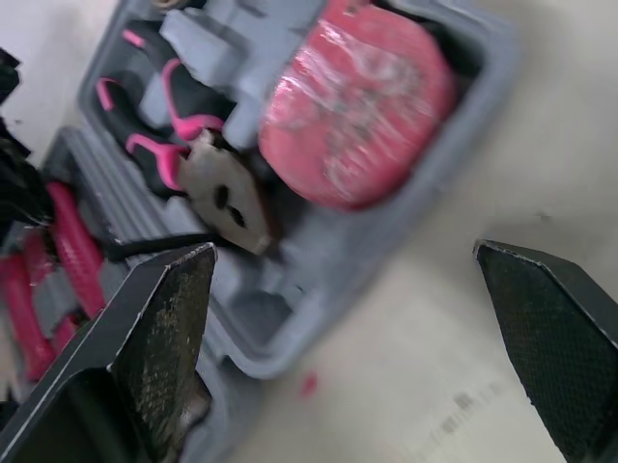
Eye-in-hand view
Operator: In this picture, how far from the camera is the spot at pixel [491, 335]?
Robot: ~9.2 cm
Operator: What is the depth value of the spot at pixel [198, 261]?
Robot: ~8.7 cm
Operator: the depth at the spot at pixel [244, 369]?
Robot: ~11.6 cm
